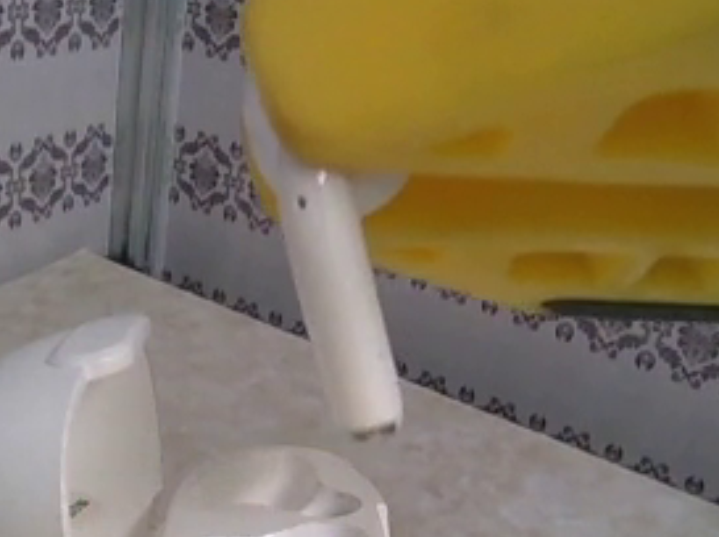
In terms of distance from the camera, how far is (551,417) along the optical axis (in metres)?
0.794

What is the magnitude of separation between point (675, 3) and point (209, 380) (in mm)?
666

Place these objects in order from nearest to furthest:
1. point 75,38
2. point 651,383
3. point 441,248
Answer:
point 441,248, point 651,383, point 75,38

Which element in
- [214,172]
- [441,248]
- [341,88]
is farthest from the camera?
[214,172]

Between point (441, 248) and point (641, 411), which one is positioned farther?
point (641, 411)

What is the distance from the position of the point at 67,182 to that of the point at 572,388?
433mm

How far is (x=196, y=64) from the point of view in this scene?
33.85 inches

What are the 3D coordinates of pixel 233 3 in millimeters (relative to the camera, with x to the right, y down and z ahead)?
(-101, -208, 830)

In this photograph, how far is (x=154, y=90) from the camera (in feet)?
2.849

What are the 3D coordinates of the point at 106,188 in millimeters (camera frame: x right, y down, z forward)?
(-220, -69, 891)

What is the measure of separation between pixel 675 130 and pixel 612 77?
0.014 metres

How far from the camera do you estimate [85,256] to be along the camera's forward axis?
865mm

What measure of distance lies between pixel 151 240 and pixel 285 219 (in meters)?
0.858

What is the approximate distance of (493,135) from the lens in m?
0.073

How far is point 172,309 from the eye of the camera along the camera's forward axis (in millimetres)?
801

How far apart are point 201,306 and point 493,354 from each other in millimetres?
230

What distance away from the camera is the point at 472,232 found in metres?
0.092

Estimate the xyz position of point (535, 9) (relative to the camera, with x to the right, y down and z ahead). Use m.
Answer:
(0.011, -0.016, 0.066)

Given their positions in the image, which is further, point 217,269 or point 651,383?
point 217,269

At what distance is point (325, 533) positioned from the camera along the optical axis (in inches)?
3.27

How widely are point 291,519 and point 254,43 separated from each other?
0.124 feet

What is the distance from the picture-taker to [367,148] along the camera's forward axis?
75mm

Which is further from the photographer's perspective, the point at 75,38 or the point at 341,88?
the point at 75,38
